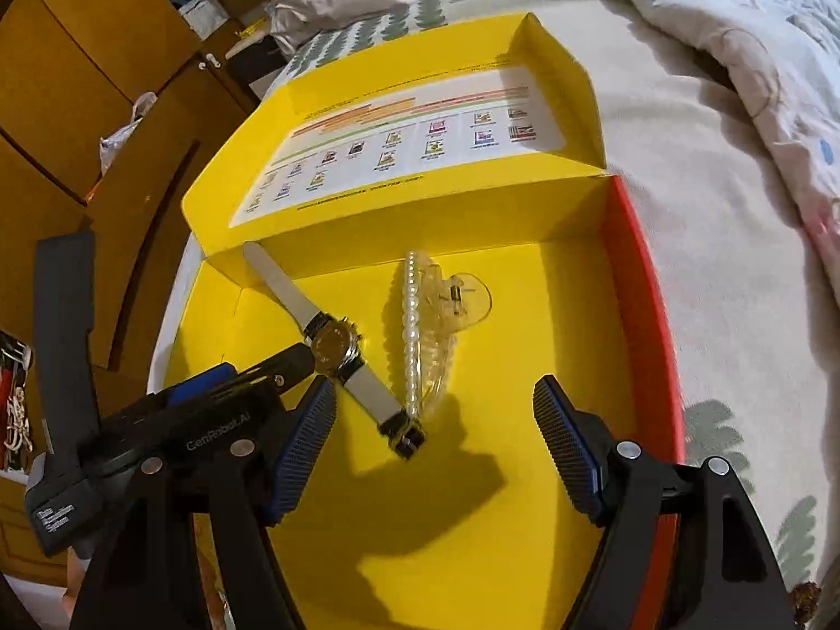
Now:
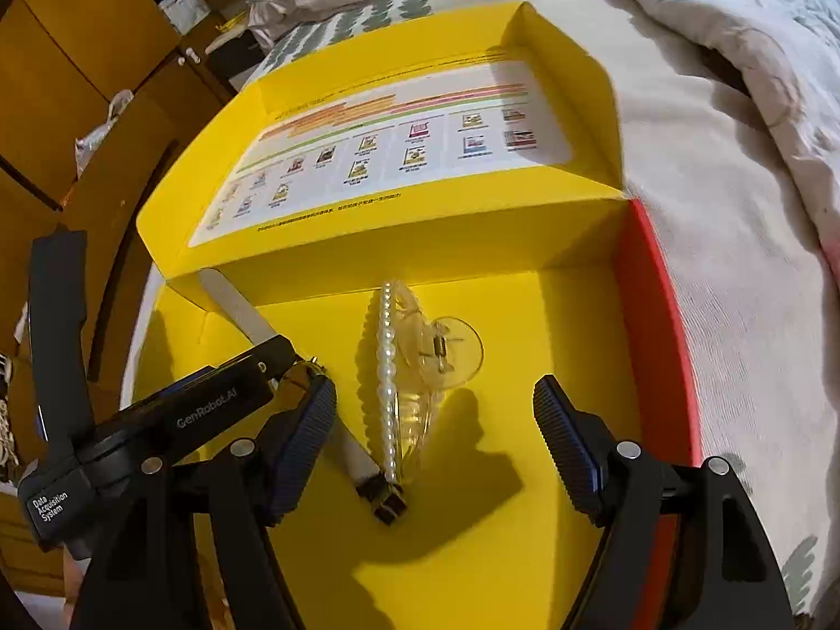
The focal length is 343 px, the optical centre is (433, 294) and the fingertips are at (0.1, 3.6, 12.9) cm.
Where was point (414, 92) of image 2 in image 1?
[432, 94]
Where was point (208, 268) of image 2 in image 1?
[251, 242]
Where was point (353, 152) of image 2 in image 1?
[381, 145]
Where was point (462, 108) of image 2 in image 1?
[474, 108]
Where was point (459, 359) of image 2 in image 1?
[472, 305]
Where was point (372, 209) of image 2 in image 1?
[399, 189]
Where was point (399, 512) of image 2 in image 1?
[418, 445]
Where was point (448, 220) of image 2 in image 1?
[463, 195]
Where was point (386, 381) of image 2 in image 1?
[410, 326]
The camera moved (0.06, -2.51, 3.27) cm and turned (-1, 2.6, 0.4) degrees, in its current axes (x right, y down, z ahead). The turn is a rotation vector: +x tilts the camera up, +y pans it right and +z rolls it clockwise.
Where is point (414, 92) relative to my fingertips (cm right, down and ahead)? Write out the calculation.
In image 1: (432, 94)
Lens distortion: too large to triangulate
Depth by eye ≈ 25.1 cm
Right of the camera ≈ -1.6 cm
Down from the camera ≈ -16.9 cm
From the fingertips = (right, down, depth) − fingertips = (-1.6, -16.9, 25.1) − (0.1, 3.6, 12.9) = (-1.7, -20.5, 12.2) cm
Between the fingers? no
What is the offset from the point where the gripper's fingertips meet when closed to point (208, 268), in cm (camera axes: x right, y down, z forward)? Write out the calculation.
In image 1: (251, 242)
Lens distortion: too large to triangulate
Depth by eye ≈ 19.1 cm
Right of the camera ≈ -14.9 cm
Down from the camera ≈ -1.7 cm
From the fingertips = (right, down, depth) − fingertips = (-14.9, -1.7, 19.1) − (0.1, 3.6, 12.9) = (-15.0, -5.3, 6.2) cm
Between the fingers? no
